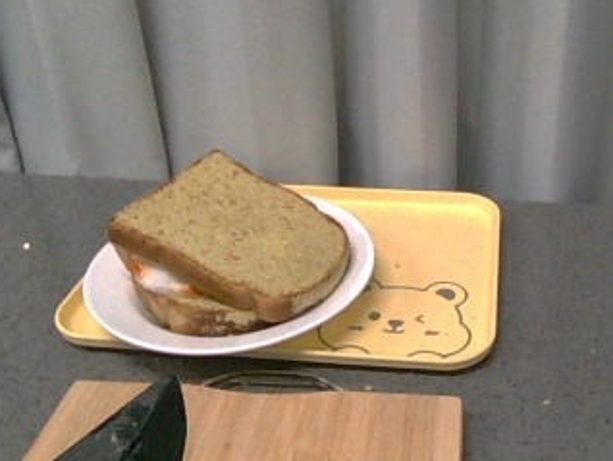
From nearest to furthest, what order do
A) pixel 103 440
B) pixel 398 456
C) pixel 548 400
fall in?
pixel 103 440, pixel 398 456, pixel 548 400

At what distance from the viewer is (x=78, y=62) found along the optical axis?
2.310ft

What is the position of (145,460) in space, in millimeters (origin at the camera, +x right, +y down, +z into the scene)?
(-18, 26, 90)

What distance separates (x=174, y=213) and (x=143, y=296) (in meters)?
0.060

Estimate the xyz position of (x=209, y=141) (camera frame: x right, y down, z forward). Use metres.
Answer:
(-0.088, -0.082, 0.733)

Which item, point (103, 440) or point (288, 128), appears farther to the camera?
point (288, 128)

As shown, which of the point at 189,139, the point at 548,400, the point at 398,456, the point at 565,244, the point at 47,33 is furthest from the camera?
the point at 189,139

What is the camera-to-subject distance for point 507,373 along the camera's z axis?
489 mm

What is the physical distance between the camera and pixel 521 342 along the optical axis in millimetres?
515

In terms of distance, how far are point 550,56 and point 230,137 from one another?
0.294 metres

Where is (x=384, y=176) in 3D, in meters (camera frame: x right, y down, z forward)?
(0.074, -0.050, 0.712)

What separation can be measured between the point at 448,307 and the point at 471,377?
2.88 inches

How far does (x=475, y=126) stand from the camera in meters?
0.698

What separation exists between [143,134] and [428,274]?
1.016 feet

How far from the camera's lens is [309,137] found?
702 mm

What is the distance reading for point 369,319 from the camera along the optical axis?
1.812 feet

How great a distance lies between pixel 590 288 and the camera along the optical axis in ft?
1.850

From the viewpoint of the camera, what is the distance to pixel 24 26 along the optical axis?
0.715 metres

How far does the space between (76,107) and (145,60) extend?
0.079 metres

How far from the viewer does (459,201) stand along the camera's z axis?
67.9 cm

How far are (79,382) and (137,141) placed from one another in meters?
0.294

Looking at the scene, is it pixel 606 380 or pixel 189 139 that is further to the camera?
pixel 189 139

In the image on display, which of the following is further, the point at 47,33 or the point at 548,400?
the point at 47,33
